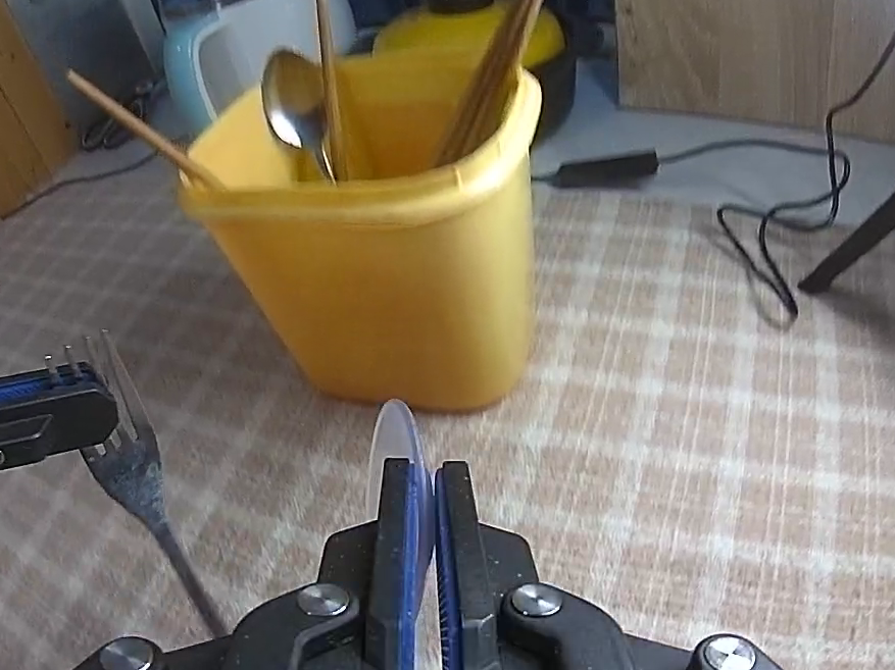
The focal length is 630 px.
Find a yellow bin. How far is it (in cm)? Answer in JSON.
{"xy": [394, 286], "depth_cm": 23.9}
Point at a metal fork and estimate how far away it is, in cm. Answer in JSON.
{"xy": [128, 469], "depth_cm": 17.0}
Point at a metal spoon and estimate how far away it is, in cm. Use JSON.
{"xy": [292, 83], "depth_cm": 29.3}
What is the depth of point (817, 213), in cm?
34.7
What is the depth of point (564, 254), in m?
0.370
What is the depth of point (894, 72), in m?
0.350
